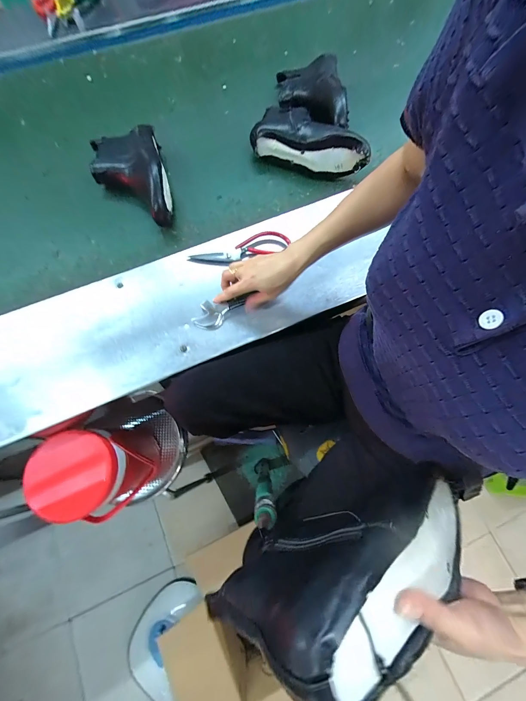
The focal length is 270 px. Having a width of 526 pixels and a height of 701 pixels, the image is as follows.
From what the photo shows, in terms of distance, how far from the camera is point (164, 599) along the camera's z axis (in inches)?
39.18

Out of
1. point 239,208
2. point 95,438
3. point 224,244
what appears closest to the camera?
point 95,438

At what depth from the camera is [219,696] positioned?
2.183 ft

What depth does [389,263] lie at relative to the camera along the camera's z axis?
8.31 inches

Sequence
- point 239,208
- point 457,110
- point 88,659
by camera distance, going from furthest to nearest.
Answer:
point 88,659 → point 239,208 → point 457,110

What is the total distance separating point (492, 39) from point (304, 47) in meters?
0.927

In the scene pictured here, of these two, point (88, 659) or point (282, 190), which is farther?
point (88, 659)

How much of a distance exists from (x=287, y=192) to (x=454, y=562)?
0.683 meters

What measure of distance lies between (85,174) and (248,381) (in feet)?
1.989

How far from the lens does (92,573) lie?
100.7cm

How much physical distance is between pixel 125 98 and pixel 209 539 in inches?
60.23

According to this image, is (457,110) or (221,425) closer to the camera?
(457,110)

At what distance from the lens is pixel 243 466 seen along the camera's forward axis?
114.2cm

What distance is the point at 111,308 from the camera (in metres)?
0.495

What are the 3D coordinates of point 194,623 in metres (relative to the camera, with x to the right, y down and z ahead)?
(-0.192, 0.767, 0.744)

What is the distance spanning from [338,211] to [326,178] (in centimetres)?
29.2

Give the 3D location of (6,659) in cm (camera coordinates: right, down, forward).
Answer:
(-92.1, 111.0, 95.2)

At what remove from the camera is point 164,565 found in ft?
3.387

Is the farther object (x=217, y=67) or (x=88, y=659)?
(x=88, y=659)

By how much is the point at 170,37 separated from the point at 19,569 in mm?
1831

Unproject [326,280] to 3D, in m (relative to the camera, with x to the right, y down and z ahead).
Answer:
(0.123, -0.136, 0.513)

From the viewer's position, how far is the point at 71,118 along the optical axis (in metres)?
0.778

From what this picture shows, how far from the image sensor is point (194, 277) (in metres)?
0.515
